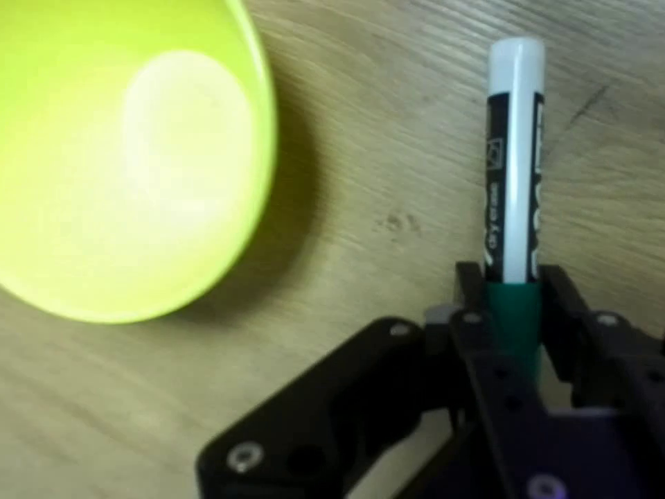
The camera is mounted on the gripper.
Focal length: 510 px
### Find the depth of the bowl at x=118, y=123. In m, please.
Around 0.269 meters.

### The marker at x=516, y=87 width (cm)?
Around 1.6 centimeters.

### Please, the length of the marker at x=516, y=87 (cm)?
Around 7.6 centimeters.

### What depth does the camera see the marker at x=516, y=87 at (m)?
Around 0.156 meters.

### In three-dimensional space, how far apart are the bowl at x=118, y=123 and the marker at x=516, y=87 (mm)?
Around 219 millimeters.

